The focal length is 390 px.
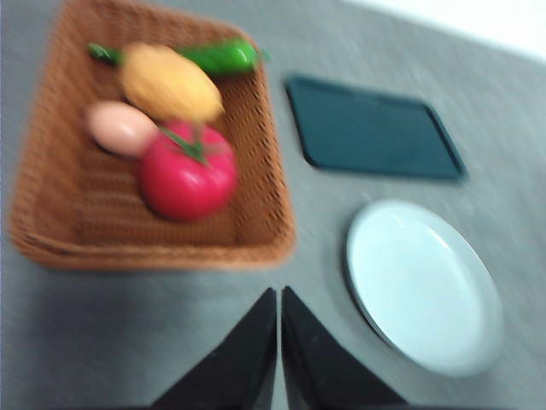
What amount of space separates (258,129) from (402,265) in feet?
0.702

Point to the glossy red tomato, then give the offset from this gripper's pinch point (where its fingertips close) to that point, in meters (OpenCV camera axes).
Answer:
(188, 175), offset (-0.068, -0.052, 0.163)

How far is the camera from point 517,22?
2.940 ft

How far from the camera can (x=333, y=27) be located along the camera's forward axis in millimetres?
667

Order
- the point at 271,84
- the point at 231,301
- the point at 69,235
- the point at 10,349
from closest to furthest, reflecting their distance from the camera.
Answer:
the point at 10,349
the point at 69,235
the point at 231,301
the point at 271,84

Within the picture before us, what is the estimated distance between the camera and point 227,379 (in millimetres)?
74

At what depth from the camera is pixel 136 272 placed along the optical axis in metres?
0.310

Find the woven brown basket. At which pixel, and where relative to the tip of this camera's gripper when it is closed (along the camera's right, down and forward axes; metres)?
(264, 205), offset (-0.014, -0.030, 0.214)

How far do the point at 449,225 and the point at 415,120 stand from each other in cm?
20.5

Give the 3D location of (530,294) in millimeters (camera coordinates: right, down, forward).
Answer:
(315, 112, 490)

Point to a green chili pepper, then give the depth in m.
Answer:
(217, 57), 0.399 m

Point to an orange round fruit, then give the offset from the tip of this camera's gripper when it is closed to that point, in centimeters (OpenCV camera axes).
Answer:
(170, 83), offset (-9.8, -13.9, 22.4)

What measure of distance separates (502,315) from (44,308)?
0.461 meters

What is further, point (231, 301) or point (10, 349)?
point (231, 301)

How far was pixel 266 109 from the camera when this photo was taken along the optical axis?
1.257ft

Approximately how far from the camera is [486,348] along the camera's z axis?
0.396 metres

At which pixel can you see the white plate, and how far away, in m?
(422, 286), 0.420 m

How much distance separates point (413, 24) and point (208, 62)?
0.586 meters

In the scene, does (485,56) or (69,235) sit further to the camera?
(485,56)

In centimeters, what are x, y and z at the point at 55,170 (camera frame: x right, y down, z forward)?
(-16.5, -2.6, 28.6)

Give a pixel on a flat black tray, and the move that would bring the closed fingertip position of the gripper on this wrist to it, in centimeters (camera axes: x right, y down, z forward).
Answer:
(374,128), offset (13.3, -13.8, 42.6)

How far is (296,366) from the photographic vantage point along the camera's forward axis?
0.089 m

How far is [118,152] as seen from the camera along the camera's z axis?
33.6cm
